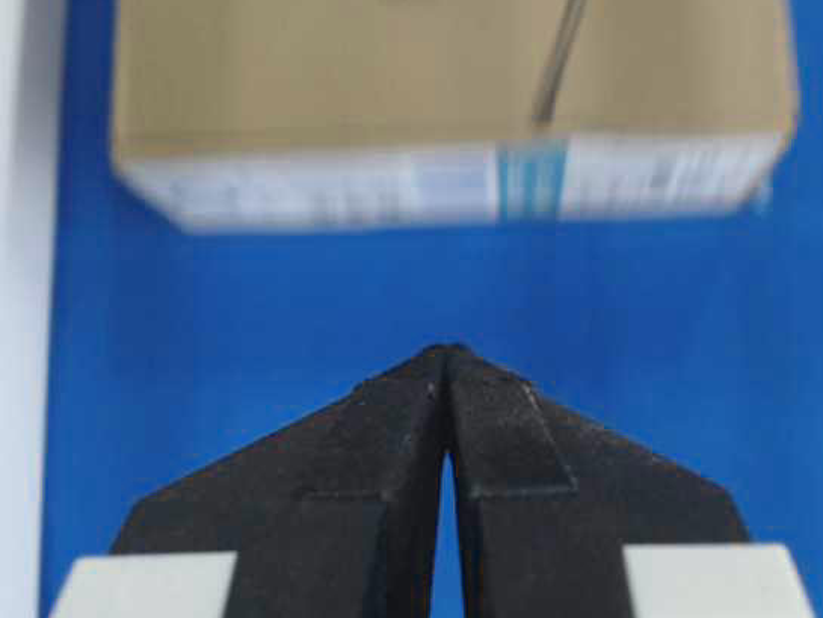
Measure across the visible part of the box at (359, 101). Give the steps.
True span: about 20.4 cm
Endpoints: (112, 101), (796, 101)
Apparent span = 796 - 112 = 684 px
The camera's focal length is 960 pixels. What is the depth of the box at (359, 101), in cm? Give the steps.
Depth = focal length * true span / apparent span = 960 * 20.4 / 684 = 28.6 cm
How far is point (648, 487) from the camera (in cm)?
10.0
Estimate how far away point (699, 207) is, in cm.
33.9
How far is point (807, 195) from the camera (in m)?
0.341
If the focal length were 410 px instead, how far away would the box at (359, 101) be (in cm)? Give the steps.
Depth = focal length * true span / apparent span = 410 * 20.4 / 684 = 12.2 cm
